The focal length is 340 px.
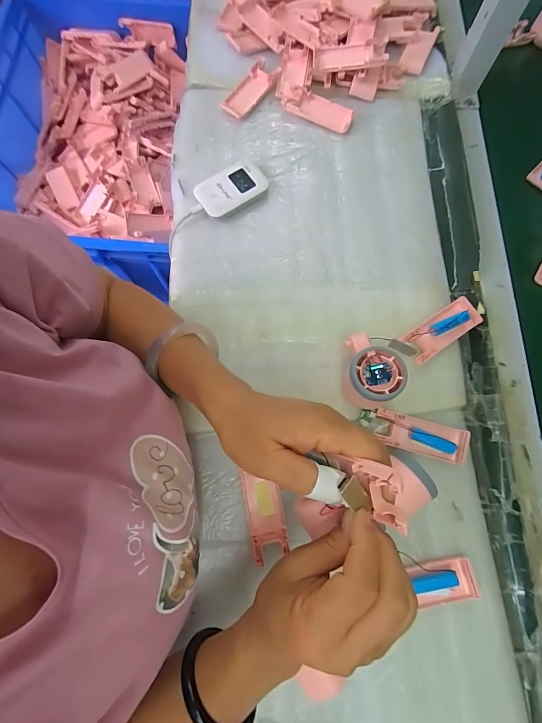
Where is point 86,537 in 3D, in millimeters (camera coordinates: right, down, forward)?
(-117, 111, 217)

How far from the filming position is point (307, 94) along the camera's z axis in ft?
1.668

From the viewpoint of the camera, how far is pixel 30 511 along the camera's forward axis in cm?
18.8

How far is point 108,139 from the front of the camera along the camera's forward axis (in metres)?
0.664

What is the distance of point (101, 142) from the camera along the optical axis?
0.664 meters

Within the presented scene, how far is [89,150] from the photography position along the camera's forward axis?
0.667 metres

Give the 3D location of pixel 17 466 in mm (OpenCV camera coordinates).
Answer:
(-138, 57, 187)

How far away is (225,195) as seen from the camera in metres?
0.458

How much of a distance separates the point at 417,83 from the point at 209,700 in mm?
767

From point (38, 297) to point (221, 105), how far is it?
43.2 centimetres

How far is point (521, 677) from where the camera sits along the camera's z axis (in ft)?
1.110

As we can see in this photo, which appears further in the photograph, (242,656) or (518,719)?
(518,719)

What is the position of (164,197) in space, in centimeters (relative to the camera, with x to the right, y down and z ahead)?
(-19.3, -29.8, 62.2)

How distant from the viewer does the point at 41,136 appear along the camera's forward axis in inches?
28.33

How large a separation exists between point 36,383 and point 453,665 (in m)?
0.447

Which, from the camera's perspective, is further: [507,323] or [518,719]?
[507,323]

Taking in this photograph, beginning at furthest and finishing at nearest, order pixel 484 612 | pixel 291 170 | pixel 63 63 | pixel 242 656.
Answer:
pixel 63 63 → pixel 291 170 → pixel 484 612 → pixel 242 656

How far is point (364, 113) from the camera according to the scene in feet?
1.694

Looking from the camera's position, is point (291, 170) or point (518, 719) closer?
point (518, 719)

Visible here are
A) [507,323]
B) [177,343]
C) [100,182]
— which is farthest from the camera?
[100,182]

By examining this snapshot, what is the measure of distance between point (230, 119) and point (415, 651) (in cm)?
70.0

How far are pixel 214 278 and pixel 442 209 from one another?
13.07 inches

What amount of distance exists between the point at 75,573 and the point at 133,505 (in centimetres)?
4.8
